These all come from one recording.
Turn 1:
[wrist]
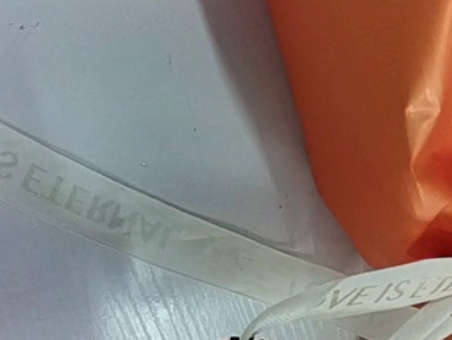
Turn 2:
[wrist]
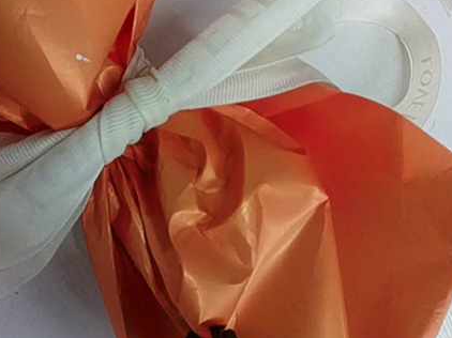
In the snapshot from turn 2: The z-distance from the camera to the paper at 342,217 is 10.8 cm.
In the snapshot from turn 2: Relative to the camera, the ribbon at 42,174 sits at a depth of 7.3 cm.
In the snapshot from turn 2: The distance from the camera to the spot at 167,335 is 9.1 cm.
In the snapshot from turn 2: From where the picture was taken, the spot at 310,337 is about 9.1 cm away.
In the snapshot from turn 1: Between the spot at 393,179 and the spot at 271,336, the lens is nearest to the spot at 393,179.
